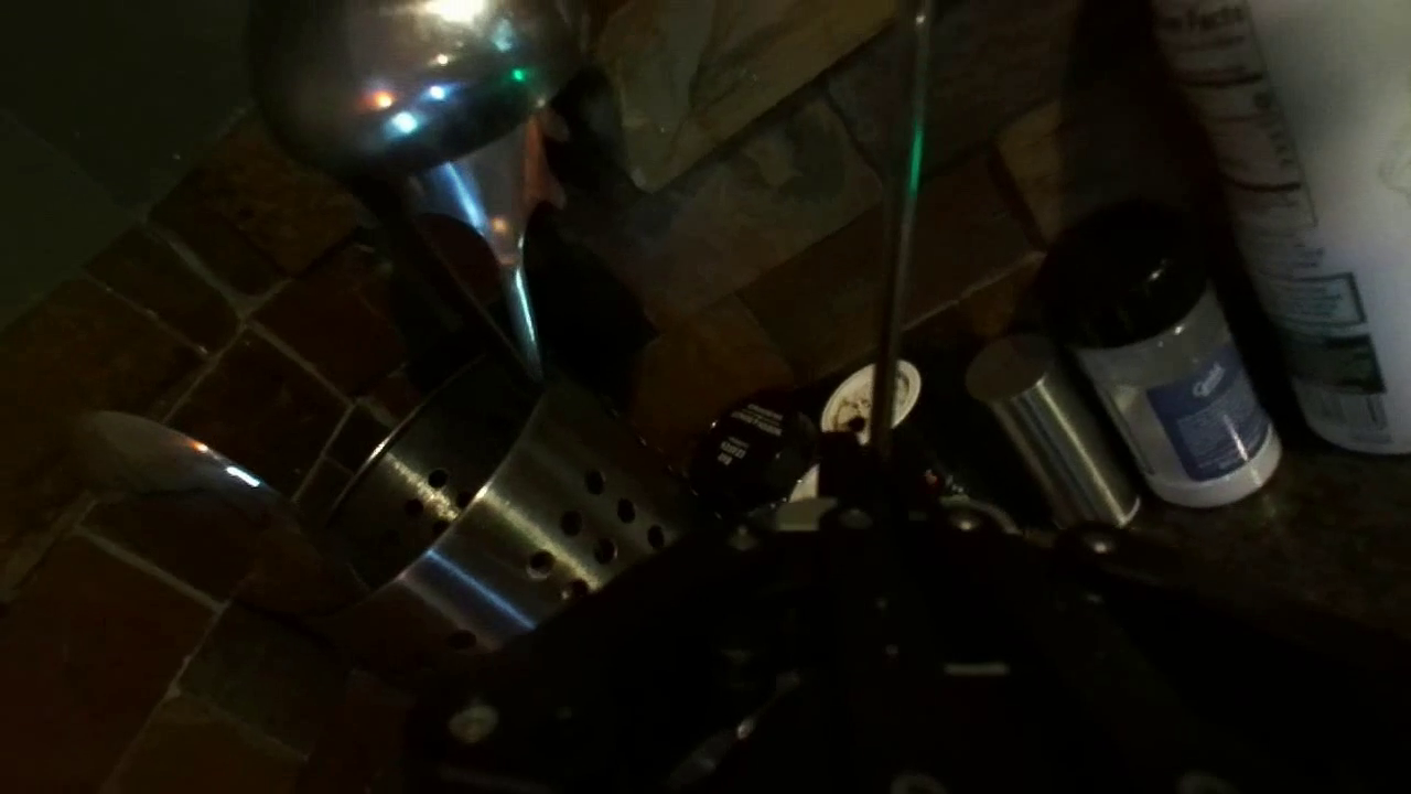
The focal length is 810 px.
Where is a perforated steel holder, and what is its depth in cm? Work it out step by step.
Pixel: (512, 500)
Edges: (367, 586), (621, 422)
Apparent size = sqrt((621 - 367)^2 + (586 - 422)^2) = 302 px
Physical size ≈ 9.1 cm
Distance from the camera = focal length * physical size / apparent size = 810 * 9.1 / 302 = 24.4 cm
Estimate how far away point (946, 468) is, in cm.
29.1
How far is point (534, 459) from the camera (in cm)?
23.7
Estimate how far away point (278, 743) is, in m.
0.256
